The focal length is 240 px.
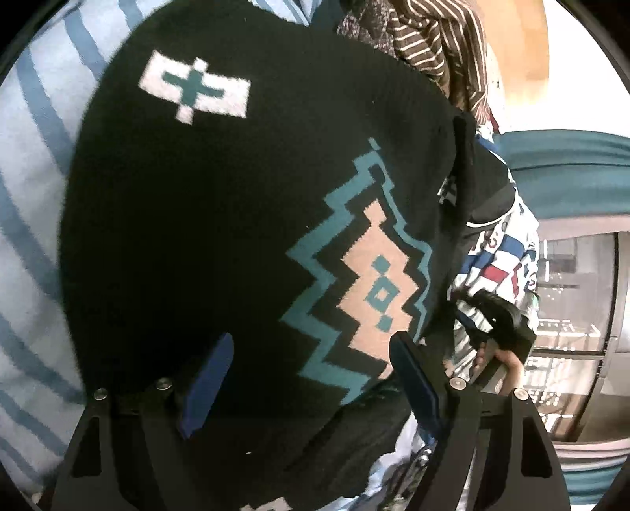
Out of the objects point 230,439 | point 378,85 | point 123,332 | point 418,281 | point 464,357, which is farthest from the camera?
point 464,357

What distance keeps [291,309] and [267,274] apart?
1.16 inches

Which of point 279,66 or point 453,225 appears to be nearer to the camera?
point 279,66

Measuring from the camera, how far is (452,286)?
0.47 metres

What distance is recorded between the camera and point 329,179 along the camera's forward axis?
0.18m

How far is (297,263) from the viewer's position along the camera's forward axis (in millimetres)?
160

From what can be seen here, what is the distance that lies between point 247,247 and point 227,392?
0.283 feet

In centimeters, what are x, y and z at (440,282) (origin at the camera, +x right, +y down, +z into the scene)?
(19.0, 2.3, 33.1)

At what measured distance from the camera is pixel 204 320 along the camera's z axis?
0.12 meters

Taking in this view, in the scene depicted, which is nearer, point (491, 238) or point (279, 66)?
point (279, 66)

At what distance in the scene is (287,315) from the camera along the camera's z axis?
154mm

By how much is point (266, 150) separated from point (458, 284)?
48.2cm

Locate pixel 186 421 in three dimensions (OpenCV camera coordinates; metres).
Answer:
(-0.041, 0.050, 0.059)

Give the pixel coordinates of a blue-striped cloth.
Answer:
[35,204]

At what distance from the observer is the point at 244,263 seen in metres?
0.13

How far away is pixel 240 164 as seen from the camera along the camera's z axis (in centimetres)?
12.8

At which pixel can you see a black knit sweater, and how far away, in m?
(220, 219), 0.122 m

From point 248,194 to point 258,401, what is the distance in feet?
0.42

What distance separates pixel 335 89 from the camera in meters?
0.17
